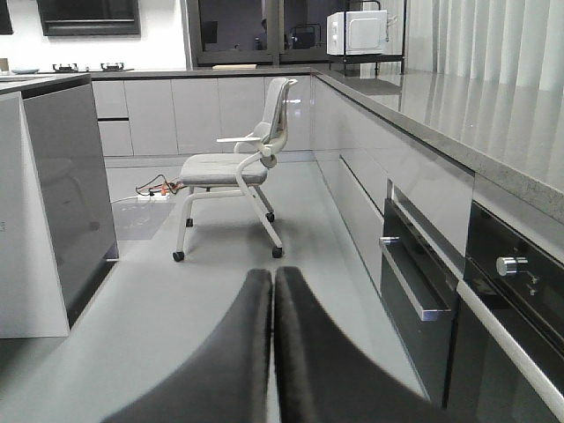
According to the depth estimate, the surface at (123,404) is 1.3m from the camera.
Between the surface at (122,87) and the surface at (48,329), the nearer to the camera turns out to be the surface at (48,329).
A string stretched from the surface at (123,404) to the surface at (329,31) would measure 2.4m.
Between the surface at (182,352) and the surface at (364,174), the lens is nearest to the surface at (182,352).
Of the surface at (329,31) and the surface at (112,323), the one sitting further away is the surface at (329,31).
